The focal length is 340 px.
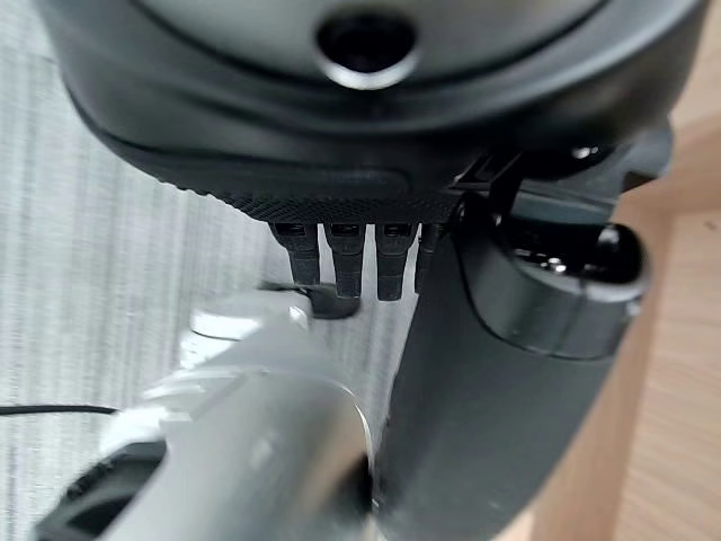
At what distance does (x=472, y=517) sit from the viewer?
0.07 m

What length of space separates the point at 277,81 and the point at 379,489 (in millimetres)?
87

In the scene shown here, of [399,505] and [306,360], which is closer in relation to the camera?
[399,505]

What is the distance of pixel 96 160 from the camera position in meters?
0.52

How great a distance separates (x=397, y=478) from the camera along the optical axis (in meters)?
0.07

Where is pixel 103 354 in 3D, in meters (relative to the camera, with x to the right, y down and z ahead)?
(-0.431, 0.113, 0.542)

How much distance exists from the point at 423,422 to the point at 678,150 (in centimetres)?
58.3

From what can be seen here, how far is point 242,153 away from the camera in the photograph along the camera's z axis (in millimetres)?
50

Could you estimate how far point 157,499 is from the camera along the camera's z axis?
0.262 ft

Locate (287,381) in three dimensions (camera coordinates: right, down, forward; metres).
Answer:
(-0.035, 0.039, 0.136)

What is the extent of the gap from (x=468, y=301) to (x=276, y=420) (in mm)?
85

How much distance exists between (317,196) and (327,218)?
34 millimetres

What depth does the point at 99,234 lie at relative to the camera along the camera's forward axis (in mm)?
527

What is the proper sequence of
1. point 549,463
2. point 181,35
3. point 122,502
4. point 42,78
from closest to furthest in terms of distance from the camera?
1. point 181,35
2. point 549,463
3. point 122,502
4. point 42,78

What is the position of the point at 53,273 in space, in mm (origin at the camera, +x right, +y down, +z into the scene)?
(-487, -14, 517)

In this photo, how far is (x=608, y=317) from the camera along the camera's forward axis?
1.87 inches

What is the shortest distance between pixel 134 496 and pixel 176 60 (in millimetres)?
94

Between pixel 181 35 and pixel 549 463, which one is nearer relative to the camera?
pixel 181 35

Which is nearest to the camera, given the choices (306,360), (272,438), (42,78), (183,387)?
(272,438)

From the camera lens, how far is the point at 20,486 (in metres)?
0.52

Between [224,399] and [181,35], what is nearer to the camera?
[181,35]

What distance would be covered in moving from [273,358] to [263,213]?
10.6 centimetres

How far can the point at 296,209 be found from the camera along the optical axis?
93mm
